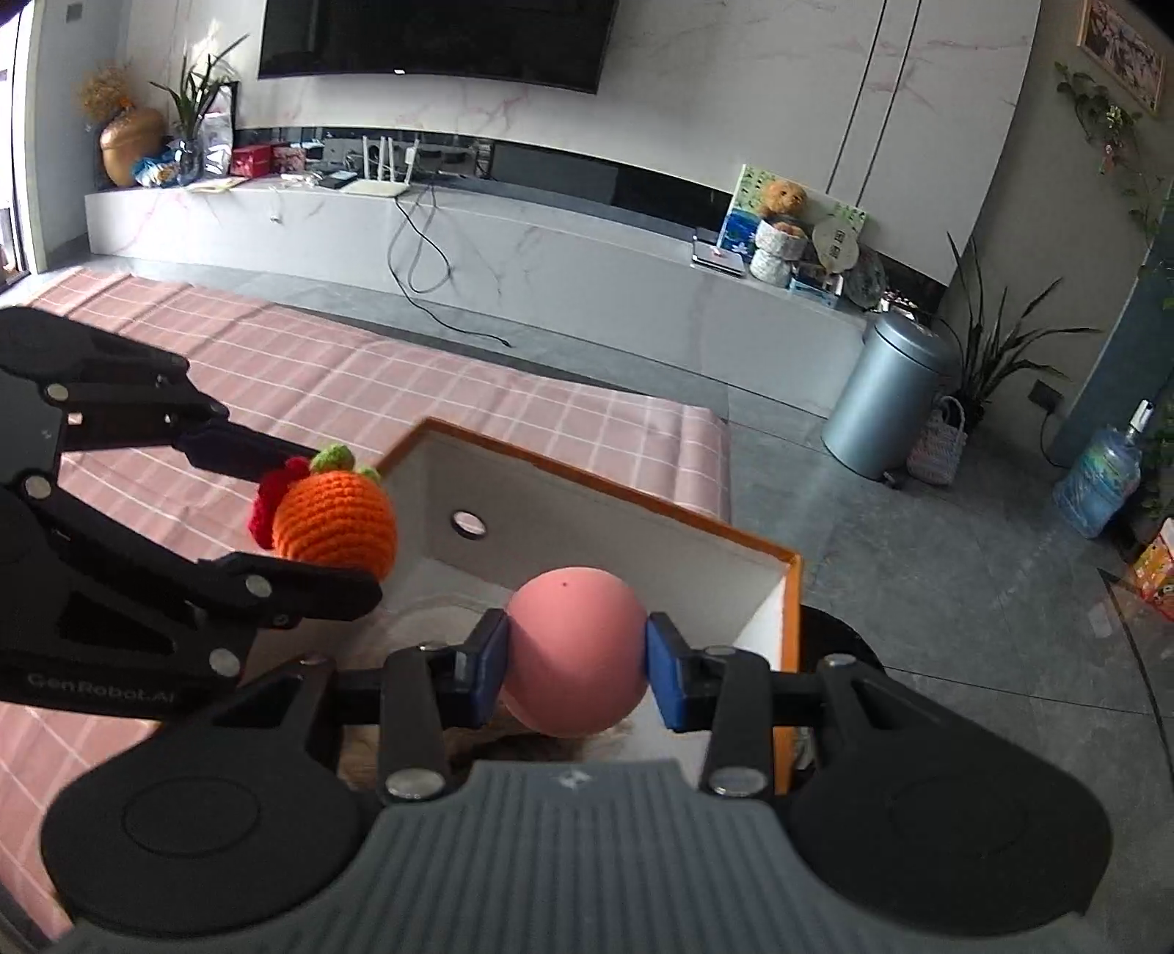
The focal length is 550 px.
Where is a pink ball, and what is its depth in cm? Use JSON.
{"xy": [577, 677], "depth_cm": 12.8}
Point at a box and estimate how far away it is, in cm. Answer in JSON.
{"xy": [250, 160], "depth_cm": 145.1}
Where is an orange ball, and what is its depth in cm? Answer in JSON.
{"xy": [336, 518], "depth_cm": 15.1}
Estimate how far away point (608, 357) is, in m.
1.453
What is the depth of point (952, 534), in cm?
117.9
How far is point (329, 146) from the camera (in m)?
1.466
